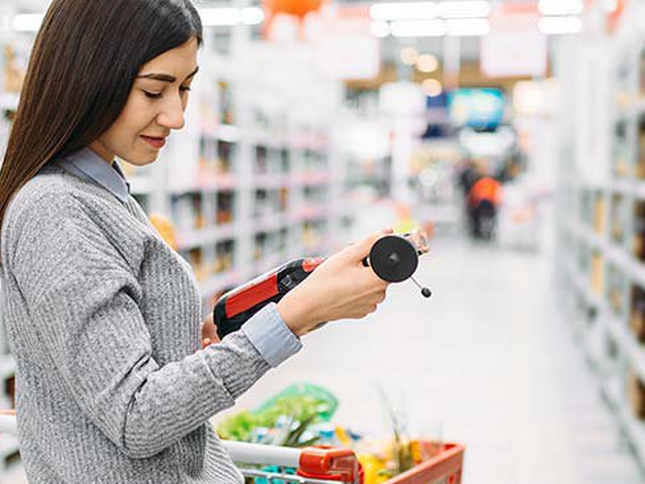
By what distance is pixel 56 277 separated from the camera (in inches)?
48.3

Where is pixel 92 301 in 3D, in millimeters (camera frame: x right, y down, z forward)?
(-253, 66, 1216)

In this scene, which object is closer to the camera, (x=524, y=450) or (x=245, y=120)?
(x=524, y=450)

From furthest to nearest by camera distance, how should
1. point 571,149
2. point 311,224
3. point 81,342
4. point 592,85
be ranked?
1. point 311,224
2. point 571,149
3. point 592,85
4. point 81,342

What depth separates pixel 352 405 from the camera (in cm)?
631

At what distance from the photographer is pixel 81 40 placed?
1296 mm

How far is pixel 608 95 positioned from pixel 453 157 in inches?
796

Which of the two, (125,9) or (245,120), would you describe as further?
(245,120)

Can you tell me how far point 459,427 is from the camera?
5810 mm

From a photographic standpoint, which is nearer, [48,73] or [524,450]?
[48,73]

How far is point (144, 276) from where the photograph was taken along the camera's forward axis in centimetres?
133

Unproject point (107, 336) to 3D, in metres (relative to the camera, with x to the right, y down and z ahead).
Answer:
(-0.24, 0.11, 1.22)

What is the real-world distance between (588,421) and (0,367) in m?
3.19

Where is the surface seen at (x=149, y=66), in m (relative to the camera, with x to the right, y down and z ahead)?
(-0.21, -0.21, 1.32)

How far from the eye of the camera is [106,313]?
4.03 feet

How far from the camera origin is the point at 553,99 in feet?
60.9

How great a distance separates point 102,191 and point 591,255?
24.7ft

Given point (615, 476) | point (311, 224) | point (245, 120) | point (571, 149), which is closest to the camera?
point (615, 476)

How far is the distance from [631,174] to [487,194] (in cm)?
1454

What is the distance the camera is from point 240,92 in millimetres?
9365

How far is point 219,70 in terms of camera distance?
870cm

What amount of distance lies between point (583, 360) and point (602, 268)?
83 centimetres

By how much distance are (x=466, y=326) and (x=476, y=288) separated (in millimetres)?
3166
